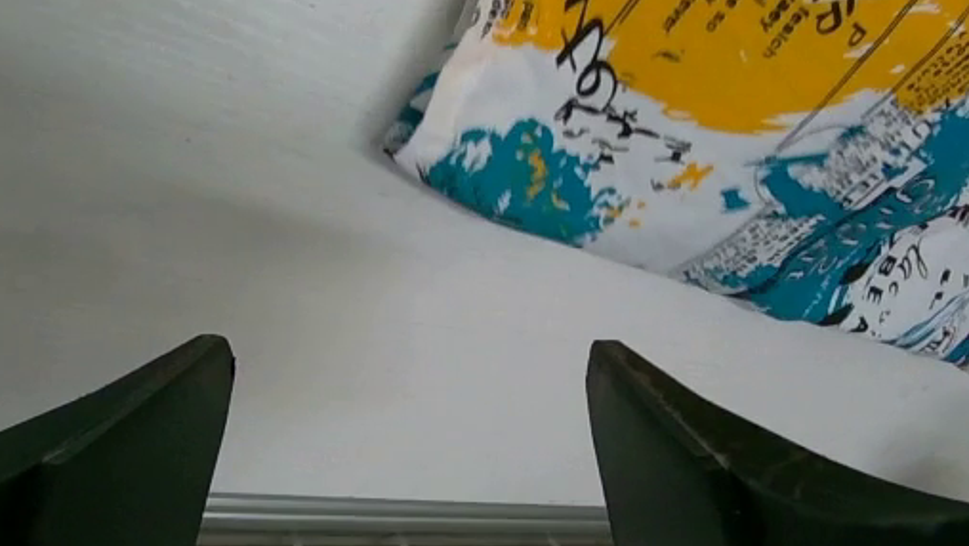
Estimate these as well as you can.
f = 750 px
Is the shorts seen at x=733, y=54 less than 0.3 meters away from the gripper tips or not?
yes
